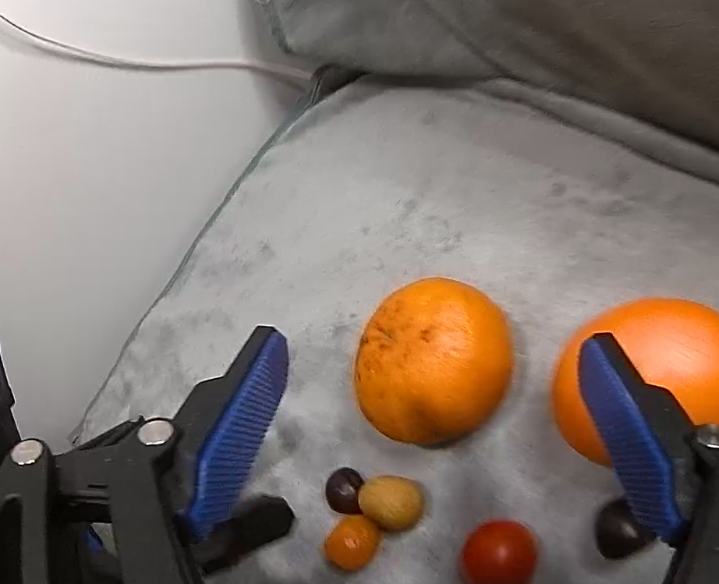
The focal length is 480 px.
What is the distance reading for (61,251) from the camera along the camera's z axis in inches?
13.41

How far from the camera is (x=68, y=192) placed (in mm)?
325

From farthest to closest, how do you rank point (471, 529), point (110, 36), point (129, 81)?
1. point (129, 81)
2. point (110, 36)
3. point (471, 529)

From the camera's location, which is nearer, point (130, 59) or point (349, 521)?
point (349, 521)

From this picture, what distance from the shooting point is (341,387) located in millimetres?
258

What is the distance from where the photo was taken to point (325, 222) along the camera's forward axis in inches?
12.58

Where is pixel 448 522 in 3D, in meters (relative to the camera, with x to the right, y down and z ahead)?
(0.036, 0.105, 0.197)

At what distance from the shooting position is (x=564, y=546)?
16.4cm

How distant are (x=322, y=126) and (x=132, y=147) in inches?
6.20

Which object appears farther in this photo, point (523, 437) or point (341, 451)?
point (341, 451)

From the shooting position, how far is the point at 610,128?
0.224 meters

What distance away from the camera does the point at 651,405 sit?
0.262 feet

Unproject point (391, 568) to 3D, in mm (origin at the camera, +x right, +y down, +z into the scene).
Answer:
(10, 132, 200)

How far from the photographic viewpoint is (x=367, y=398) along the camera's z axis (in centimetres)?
19.7

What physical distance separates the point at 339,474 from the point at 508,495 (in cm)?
8.1

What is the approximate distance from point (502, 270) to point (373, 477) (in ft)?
0.400

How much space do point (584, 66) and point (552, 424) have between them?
176 millimetres

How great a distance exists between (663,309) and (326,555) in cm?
18.0

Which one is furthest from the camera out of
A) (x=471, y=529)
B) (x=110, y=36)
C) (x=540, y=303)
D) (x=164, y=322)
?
(x=164, y=322)

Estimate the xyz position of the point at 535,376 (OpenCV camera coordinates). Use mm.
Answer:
(77, 39, 202)

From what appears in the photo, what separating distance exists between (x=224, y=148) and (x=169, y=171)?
0.052 meters

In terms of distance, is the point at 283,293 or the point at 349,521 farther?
the point at 283,293

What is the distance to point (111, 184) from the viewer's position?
34.5 centimetres
